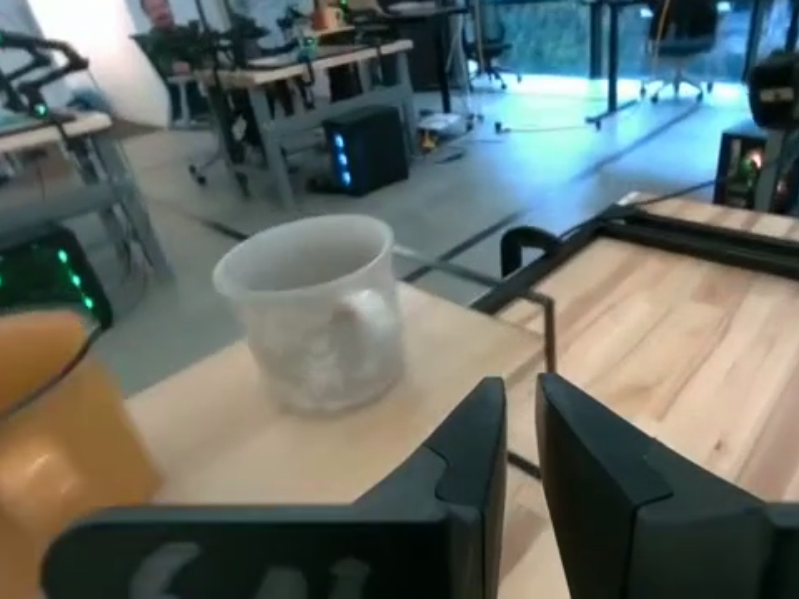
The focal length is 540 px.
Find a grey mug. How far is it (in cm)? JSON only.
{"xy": [312, 308], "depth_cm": 29.0}
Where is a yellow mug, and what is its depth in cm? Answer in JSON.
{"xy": [20, 415], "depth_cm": 22.1}
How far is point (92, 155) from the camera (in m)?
2.80
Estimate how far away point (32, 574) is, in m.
0.23
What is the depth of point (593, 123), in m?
4.60
